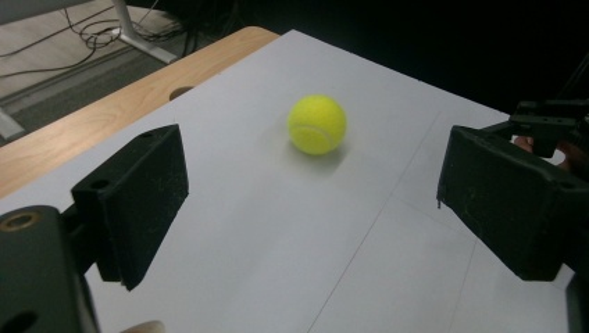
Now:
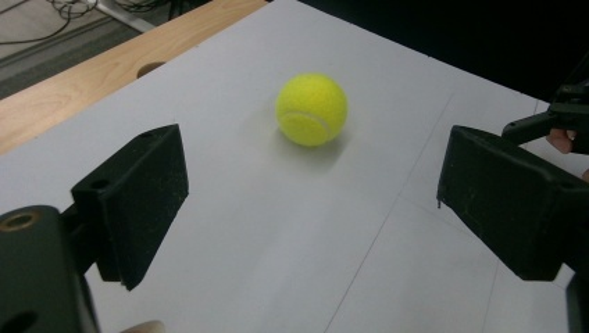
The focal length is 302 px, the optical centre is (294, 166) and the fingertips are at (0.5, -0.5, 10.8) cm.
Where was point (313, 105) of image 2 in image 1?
[318, 120]
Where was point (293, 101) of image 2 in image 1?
[302, 117]
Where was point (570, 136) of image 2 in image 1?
[529, 142]
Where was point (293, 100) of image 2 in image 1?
[302, 116]
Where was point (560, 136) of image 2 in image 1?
[522, 142]
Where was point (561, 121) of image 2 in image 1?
[520, 129]
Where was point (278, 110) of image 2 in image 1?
[289, 125]
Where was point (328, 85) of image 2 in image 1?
[330, 104]
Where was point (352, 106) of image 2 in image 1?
[350, 121]
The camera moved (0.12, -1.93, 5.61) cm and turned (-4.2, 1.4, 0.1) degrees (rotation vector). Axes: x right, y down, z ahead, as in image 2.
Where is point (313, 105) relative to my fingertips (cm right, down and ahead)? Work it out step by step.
Same point in image 1: (318, 120)
Lens distortion: small
Without the rotation = (318, 120) rotated by (4.2, -1.4, -0.1) degrees = (311, 97)
Parallax in y = 97 - 105 = -8 px, too small to triangulate
Depth: about 25.2 cm
Right of the camera = (x - centre x) * depth / focal length = (313 - 294) * 25.2 / 302 = 1.6 cm
Down from the camera = (y - centre y) * depth / focal length = (105 - 166) * 25.2 / 302 = -5.1 cm
From the fingertips = (right, down, depth) - fingertips = (1.6, -5.1, 25.2) - (0.5, -0.5, 10.8) = (1.1, -4.6, 14.4) cm
If I closed now, would that point be between the fingertips? no
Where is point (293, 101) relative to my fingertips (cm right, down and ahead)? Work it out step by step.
Same point in image 1: (302, 117)
Lens distortion: small
Without the rotation = (302, 117) rotated by (4.2, -1.4, -0.1) degrees = (295, 94)
Parallax in y = 94 - 101 = -7 px, too small to triangulate
Depth: about 25.5 cm
Right of the camera = (x - centre x) * depth / focal length = (293 - 294) * 25.5 / 302 = -0.1 cm
Down from the camera = (y - centre y) * depth / focal length = (101 - 166) * 25.5 / 302 = -5.5 cm
From the fingertips = (right, down, depth) - fingertips = (-0.1, -5.5, 25.5) - (0.5, -0.5, 10.8) = (-0.6, -5.0, 14.7) cm
If I closed now, would that point be between the fingertips? no
